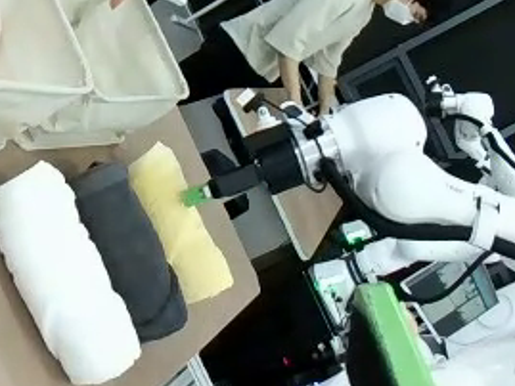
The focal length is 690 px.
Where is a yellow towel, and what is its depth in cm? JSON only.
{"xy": [201, 268], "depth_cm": 90.2}
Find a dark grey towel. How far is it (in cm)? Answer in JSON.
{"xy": [111, 213], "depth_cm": 75.6}
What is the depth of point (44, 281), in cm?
61.2
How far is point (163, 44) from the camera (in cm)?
99.0
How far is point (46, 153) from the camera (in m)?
0.811
